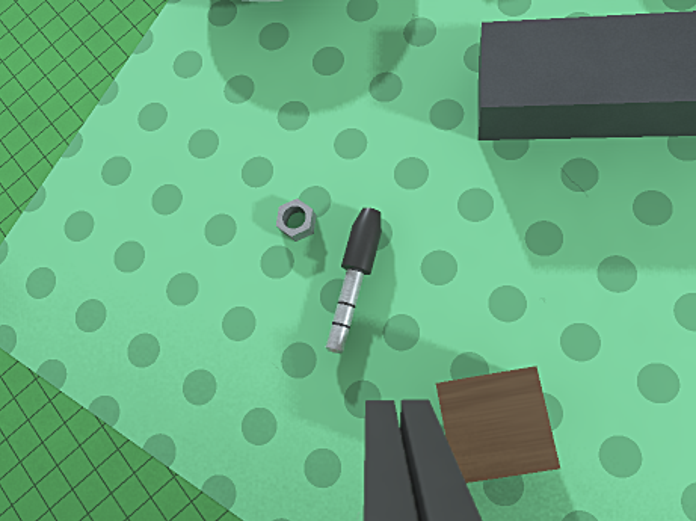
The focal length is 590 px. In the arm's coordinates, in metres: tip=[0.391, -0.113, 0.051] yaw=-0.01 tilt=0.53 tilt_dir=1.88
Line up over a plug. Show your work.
Plug: pixel (355, 272)
Going straight down, the gripper lands at: (420, 440)
Error right in the picture: about -0.021 m
Error up in the picture: about 0.057 m
Picture right, in the arm's axes = (cos(yaw), sin(yaw)) = (cos(-0.01), sin(-0.01)) = (1.000, -0.010)
Picture up, in the arm's axes = (-sin(yaw), cos(yaw)) = (0.010, 1.000)
Move = error right * picture right + error up * picture up = -0.021 * (1.000, -0.010) + 0.057 * (0.010, 1.000) = (-0.020, 0.057) m
Target = tip + move = (0.391, -0.113) + (-0.020, 0.057) = (0.371, -0.056) m
Distance to move = sqrt((-0.020)^2 + 0.057^2) = 0.060 m
Lined up before the move (within 0.02 m)? 0.060 >= 0.02, so no
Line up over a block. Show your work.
Block: pixel (498, 425)
Going straight down, the gripper lands at: (420, 440)
Error right in the picture: about 0.023 m
Error up in the picture: about 0.004 m
Picture right, in the arm's axes = (cos(yaw), sin(yaw)) = (cos(-0.01), sin(-0.01)) = (1.000, -0.010)
Picture up, in the arm's axes = (-sin(yaw), cos(yaw)) = (0.010, 1.000)
Move = error right * picture right + error up * picture up = 0.023 * (1.000, -0.010) + 0.004 * (0.010, 1.000) = (0.023, 0.004) m
Target = tip + move = (0.391, -0.113) + (0.023, 0.004) = (0.414, -0.109) m
Distance to move = sqrt(0.023^2 + 0.004^2) = 0.023 m
Lined up before the move (within 0.02 m)? 0.023 >= 0.02, so no
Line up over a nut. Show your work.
Nut: pixel (290, 210)
Going straight down, the gripper lands at: (420, 440)
Error right in the picture: about -0.045 m
Error up in the picture: about 0.083 m
Picture right, in the arm's axes = (cos(yaw), sin(yaw)) = (cos(-0.01), sin(-0.01)) = (1.000, -0.010)
Picture up, in the arm's axes = (-sin(yaw), cos(yaw)) = (0.010, 1.000)
Move = error right * picture right + error up * picture up = -0.045 * (1.000, -0.010) + 0.083 * (0.010, 1.000) = (-0.044, 0.083) m
Target = tip + move = (0.391, -0.113) + (-0.044, 0.083) = (0.347, -0.030) m
Distance to move = sqrt((-0.044)^2 + 0.083^2) = 0.094 m
Lined up before the move (within 0.02 m)? 0.094 >= 0.02, so no
